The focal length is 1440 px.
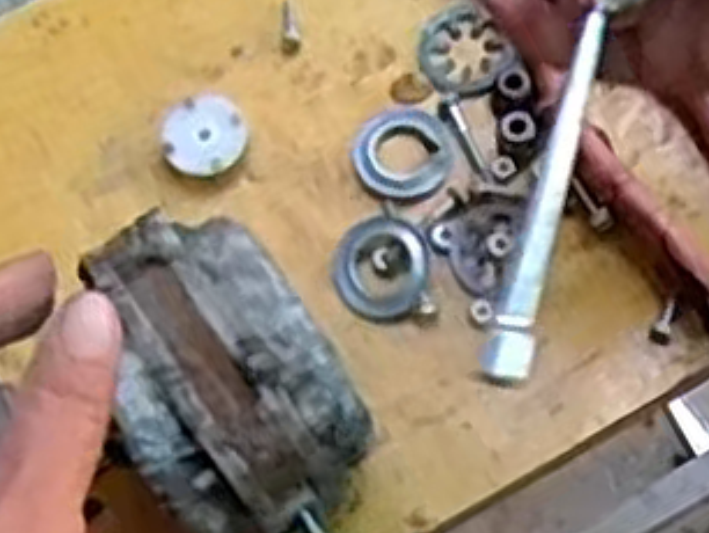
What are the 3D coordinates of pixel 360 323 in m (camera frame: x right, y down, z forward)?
(0.002, 0.018, 0.466)

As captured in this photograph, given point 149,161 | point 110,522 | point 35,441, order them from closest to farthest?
point 35,441 < point 110,522 < point 149,161

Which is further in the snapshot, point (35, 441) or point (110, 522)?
point (110, 522)

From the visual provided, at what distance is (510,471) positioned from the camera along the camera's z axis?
0.44m

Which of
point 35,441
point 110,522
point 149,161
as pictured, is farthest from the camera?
point 149,161

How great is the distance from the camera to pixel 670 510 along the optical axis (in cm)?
77.7

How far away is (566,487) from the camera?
87.6cm

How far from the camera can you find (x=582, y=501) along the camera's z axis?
87.6cm

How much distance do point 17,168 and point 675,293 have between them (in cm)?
22.3

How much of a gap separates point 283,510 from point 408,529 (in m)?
0.06

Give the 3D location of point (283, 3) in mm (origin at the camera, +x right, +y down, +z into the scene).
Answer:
(-24, -90, 510)

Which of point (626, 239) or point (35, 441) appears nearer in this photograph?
point (35, 441)

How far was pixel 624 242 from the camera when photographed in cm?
46.4

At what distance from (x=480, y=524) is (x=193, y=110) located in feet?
1.50

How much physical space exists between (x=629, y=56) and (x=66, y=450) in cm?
17.5

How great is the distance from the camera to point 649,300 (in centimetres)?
45.6

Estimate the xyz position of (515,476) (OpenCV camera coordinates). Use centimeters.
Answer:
(5.0, 6.5, 44.2)

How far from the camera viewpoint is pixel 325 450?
0.39 meters

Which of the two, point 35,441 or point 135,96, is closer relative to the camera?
point 35,441

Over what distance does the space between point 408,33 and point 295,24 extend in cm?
3.9

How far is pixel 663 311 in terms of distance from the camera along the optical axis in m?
0.45

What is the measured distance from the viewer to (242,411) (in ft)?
1.23

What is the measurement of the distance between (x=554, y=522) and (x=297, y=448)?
0.53 m
